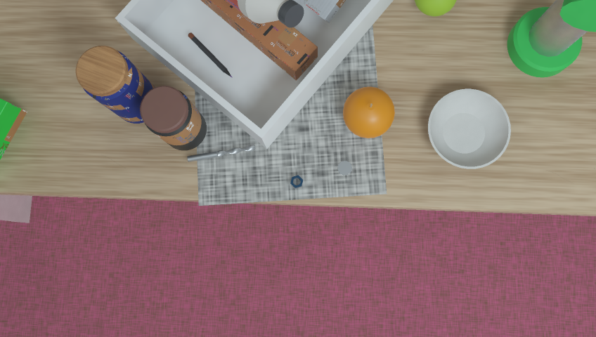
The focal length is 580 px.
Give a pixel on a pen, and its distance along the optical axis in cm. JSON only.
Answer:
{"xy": [209, 54], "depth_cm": 84.0}

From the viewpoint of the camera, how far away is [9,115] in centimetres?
81.1

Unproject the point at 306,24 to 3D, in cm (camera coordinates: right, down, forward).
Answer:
(1.3, -21.0, 84.9)

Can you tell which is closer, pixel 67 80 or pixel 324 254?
pixel 67 80

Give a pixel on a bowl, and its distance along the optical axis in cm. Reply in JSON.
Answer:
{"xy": [469, 128], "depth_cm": 81.7}

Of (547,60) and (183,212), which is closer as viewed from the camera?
(547,60)

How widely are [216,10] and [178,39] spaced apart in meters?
0.070

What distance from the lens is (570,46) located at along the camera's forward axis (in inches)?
31.39

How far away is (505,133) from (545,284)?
0.895 m

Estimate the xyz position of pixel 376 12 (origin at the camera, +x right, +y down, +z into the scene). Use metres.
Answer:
(0.109, -0.217, 0.814)

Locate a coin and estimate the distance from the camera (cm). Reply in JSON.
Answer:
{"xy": [344, 168], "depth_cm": 81.6}

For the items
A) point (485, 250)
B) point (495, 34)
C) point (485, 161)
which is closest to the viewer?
point (485, 161)

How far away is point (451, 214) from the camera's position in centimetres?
156.3

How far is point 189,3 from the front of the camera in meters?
0.861

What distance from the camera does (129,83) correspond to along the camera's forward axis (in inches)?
27.97

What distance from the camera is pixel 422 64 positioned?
83.7cm

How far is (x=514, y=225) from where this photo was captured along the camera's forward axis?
1.553 meters

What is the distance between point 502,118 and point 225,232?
3.106ft

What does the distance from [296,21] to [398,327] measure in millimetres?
1042

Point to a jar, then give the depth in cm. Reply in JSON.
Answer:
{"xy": [173, 118], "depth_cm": 71.0}

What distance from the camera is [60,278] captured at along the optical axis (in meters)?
1.575
